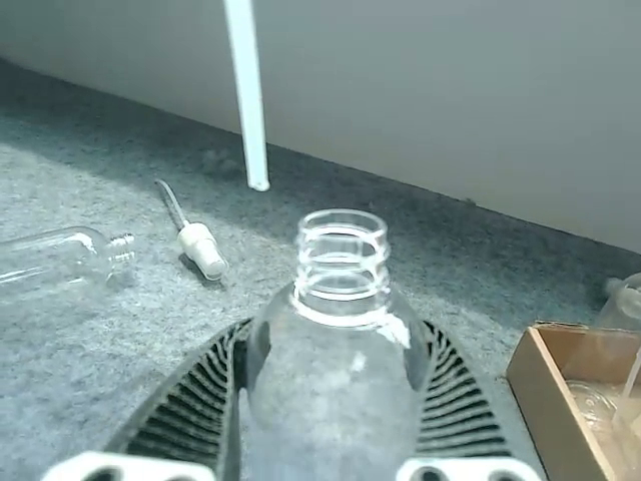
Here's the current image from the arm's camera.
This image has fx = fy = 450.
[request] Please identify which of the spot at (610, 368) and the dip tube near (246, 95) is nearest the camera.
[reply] The dip tube near (246, 95)
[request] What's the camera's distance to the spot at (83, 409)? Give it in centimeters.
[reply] 22.5 cm
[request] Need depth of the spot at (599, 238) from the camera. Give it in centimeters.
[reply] 44.3 cm
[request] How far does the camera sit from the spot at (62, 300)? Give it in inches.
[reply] 11.1 in
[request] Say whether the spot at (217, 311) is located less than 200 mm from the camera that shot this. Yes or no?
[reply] No
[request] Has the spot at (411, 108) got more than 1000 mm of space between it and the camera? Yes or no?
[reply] No
